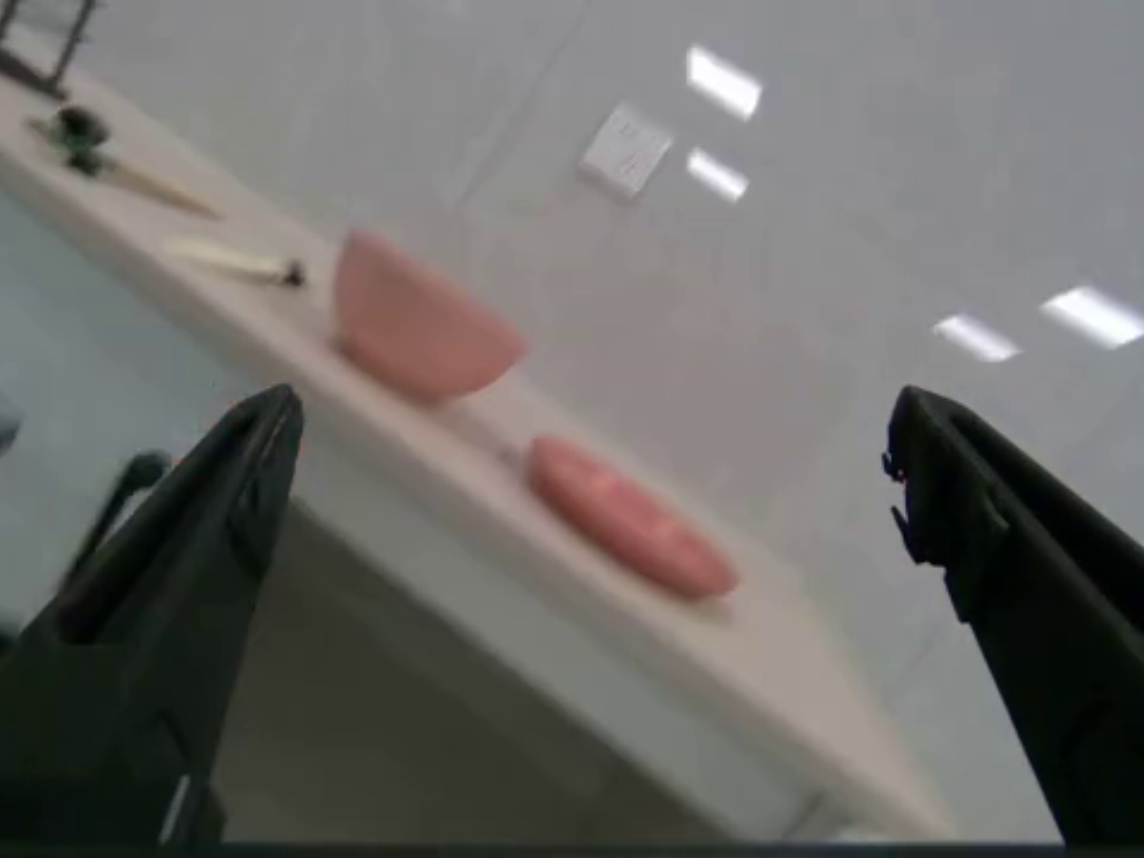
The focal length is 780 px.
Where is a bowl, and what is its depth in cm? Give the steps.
Location: (427, 342)
Edge pixels: (337, 274), (487, 383)
Apparent size = sqrt((487 - 337)^2 + (383 - 274)^2) = 185 px
Actual size ≈ 12.0 cm
Depth = focal length * actual size / apparent size = 780 * 12.0 / 185 = 50.6 cm
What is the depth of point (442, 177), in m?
1.016
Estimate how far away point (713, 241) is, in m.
0.930
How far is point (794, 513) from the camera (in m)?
0.931
